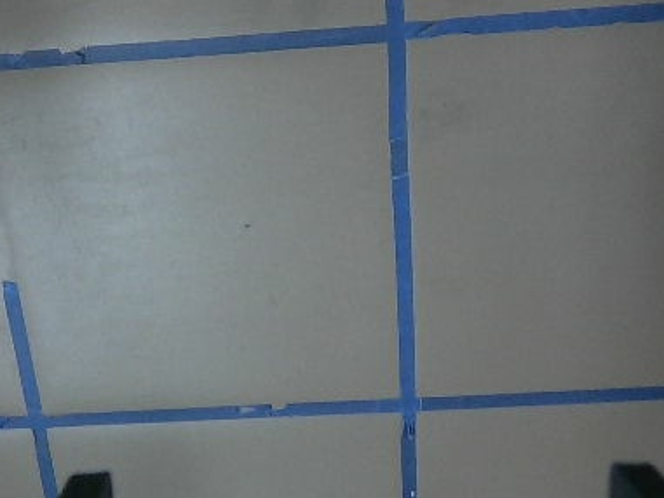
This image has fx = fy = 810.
What is the Euclidean distance between the spot at x=356, y=68 and the spot at x=129, y=101, in m? Number only. -> 0.133
What's the camera's distance to the spot at x=6, y=141, in m? Number only. -> 0.471
Estimate the real-world distance between the spot at x=351, y=215 and the spot at x=267, y=326. In m, please. Number only. -> 0.092
I'm wondering how far the spot at x=6, y=141 is from the spot at x=183, y=248. In m, please. Number only. -> 0.123
How far back from the lens is the spot at x=267, y=326, in m? Number only. -> 0.517
